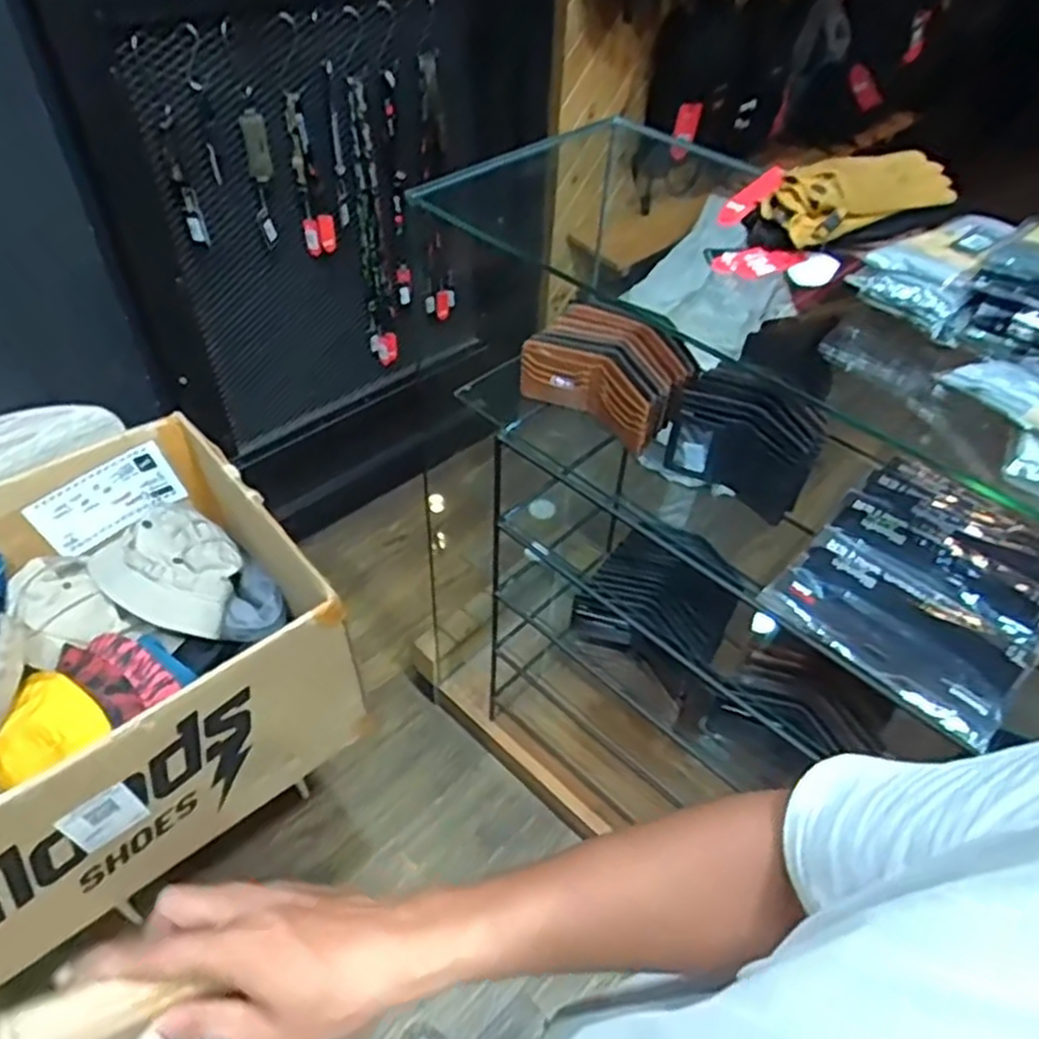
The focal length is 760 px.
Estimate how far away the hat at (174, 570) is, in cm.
113.4
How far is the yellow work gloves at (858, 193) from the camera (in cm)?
79.0
